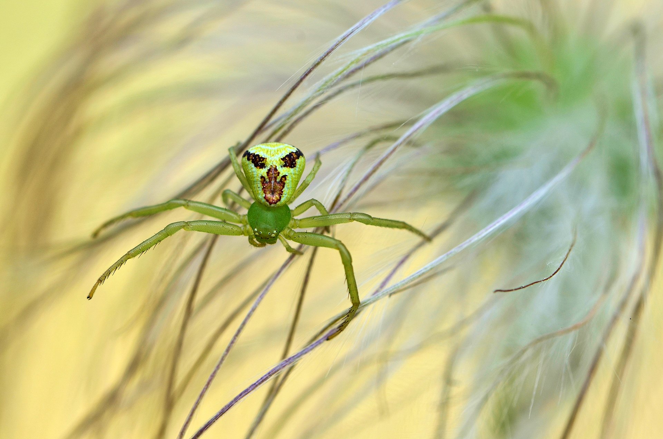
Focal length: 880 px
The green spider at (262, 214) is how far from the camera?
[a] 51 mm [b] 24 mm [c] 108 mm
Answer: a
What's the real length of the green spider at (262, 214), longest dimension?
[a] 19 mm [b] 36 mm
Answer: a
